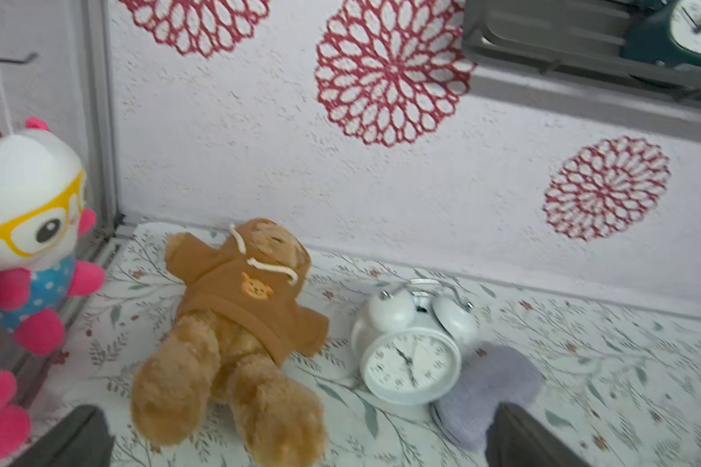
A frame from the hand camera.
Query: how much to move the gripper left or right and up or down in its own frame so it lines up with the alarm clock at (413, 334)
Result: 105 millimetres to the right, 206 millimetres down.
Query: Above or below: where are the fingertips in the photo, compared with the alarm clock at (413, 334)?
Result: Below.
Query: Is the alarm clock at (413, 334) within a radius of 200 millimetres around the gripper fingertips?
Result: No.
